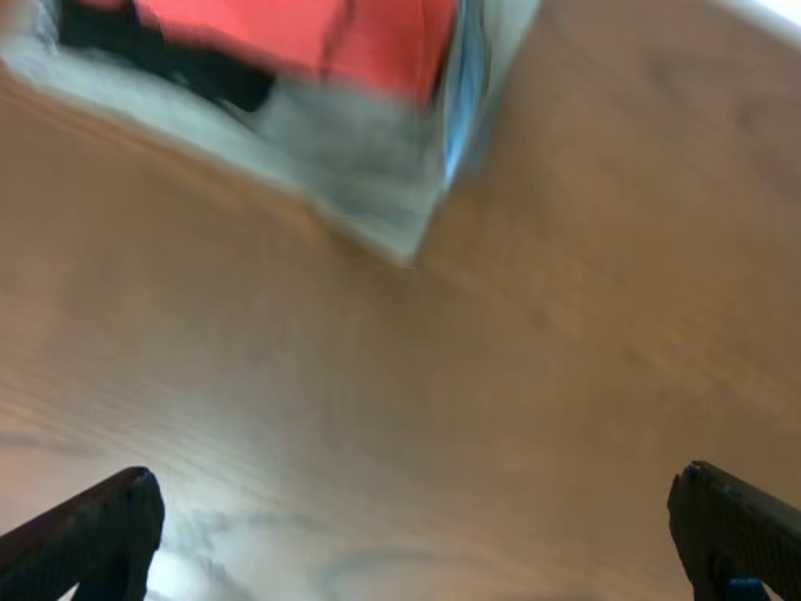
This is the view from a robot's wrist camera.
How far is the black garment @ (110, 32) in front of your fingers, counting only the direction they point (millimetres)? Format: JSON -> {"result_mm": 256}
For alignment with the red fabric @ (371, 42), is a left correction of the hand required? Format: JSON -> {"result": true}
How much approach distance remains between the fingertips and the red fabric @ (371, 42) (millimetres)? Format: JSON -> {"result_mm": 271}
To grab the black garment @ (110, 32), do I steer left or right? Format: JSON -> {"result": "left"}
